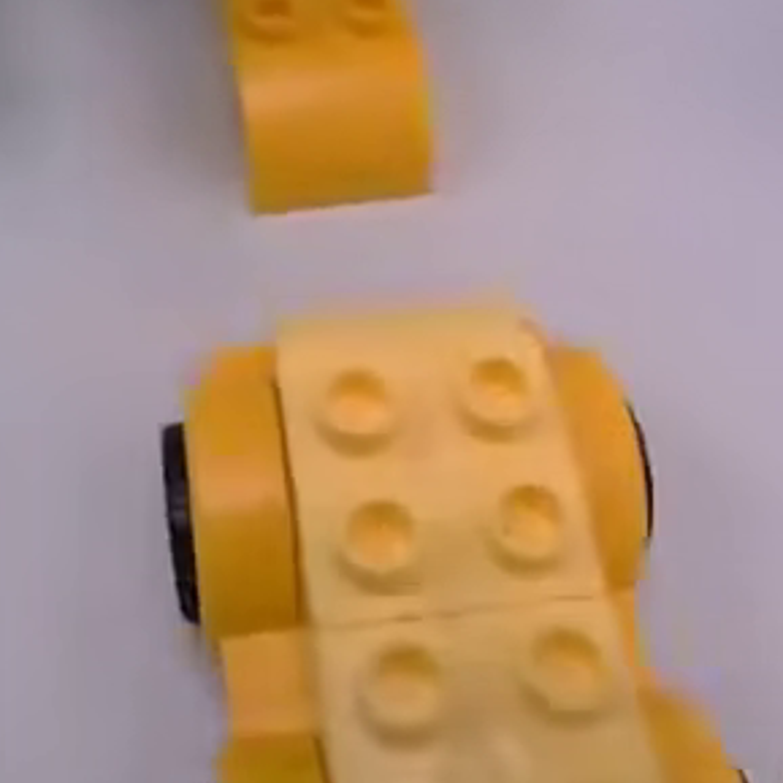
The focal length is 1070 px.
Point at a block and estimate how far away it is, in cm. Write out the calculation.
Position in the image: (329, 66)
Opposite edges: (233, 76), (423, 49)
Size in the image = sqrt((423 - 233)^2 + (76 - 49)^2) = 192 px
Real size: about 3.2 cm
Distance from the camera = focal length * real size / size in the image = 1070 * 3.2 / 192 = 17.8 cm
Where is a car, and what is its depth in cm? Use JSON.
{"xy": [464, 654], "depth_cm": 10.8}
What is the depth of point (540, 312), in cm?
17.7
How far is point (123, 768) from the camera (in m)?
0.14
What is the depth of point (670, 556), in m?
0.16
